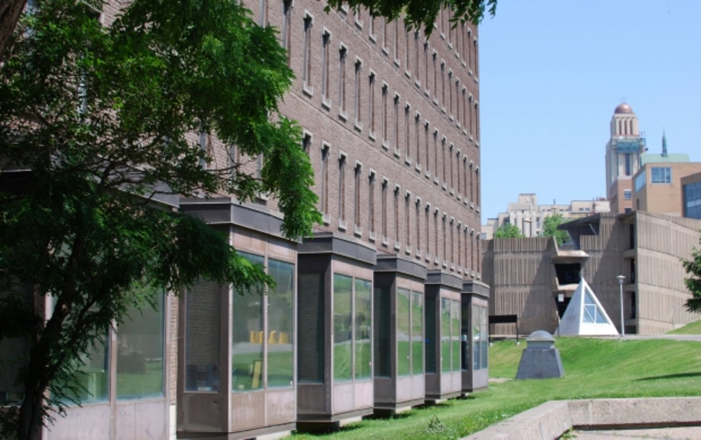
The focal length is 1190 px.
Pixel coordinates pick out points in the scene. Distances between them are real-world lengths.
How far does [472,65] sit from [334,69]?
89.0ft

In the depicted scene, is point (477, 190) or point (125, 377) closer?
point (125, 377)

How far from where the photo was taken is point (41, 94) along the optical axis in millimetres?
10914

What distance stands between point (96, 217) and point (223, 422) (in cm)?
1001

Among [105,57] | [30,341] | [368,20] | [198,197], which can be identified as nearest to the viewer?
[105,57]

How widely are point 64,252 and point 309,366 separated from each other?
1441 cm

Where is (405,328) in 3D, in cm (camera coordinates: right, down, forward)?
(156, 307, 3375)

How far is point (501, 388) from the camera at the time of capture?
177ft

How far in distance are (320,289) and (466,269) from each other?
108 ft

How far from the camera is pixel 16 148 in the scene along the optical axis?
1096cm

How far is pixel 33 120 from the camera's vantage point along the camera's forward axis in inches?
474

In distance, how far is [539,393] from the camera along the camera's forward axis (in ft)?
154

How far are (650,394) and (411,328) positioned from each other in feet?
36.3

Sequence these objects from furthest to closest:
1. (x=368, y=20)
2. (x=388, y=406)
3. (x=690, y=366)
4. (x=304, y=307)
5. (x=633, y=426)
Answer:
(x=690, y=366)
(x=368, y=20)
(x=388, y=406)
(x=304, y=307)
(x=633, y=426)

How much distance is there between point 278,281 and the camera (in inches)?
906

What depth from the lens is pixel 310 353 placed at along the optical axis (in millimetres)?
26078

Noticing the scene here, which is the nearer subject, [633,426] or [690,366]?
[633,426]

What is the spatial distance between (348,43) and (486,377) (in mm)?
17740

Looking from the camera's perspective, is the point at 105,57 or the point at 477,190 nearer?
the point at 105,57

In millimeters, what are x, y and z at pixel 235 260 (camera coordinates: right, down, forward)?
(-1247, 436, 12961)

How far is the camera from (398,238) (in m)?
43.1

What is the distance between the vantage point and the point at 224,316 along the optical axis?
20812mm

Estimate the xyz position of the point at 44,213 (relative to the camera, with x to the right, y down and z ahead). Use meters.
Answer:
(-2.73, -0.06, 10.66)
